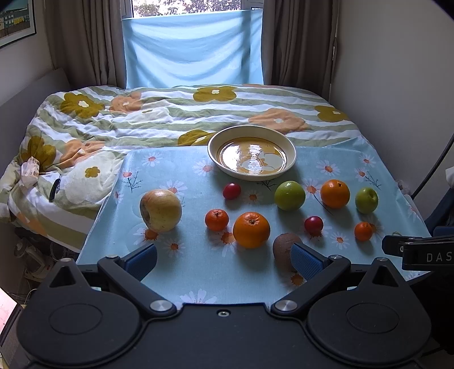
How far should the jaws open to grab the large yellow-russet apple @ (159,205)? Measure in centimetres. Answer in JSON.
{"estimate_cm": 6.7}

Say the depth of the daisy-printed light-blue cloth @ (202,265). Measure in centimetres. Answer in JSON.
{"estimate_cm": 30.7}

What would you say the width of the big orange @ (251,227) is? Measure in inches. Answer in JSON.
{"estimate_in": 2.2}

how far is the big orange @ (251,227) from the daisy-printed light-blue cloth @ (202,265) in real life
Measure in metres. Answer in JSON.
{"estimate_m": 0.094}

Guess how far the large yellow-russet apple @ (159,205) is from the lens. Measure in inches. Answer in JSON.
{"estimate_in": 12.2}

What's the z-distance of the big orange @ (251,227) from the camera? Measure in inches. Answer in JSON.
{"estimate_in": 12.0}

